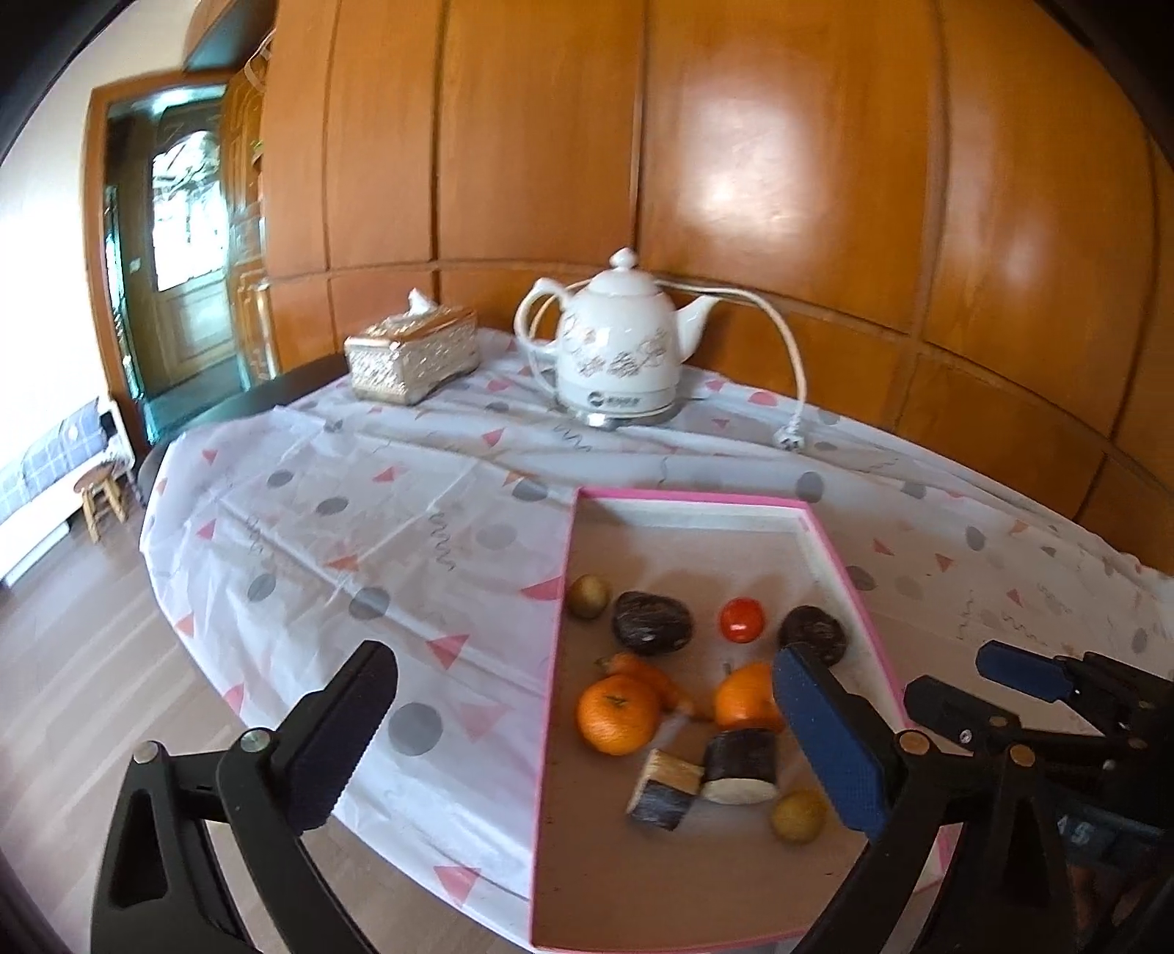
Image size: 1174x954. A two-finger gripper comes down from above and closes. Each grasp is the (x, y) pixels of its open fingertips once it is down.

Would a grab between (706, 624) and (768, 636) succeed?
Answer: Yes

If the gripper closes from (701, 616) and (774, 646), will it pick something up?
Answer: Yes

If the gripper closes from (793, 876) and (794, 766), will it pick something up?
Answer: Yes

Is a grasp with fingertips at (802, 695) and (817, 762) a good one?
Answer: No

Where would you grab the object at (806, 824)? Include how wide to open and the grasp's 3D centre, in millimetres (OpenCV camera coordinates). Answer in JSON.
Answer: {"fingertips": [[777, 865], [811, 776]], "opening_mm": 52, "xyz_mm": [100, 145, 159]}

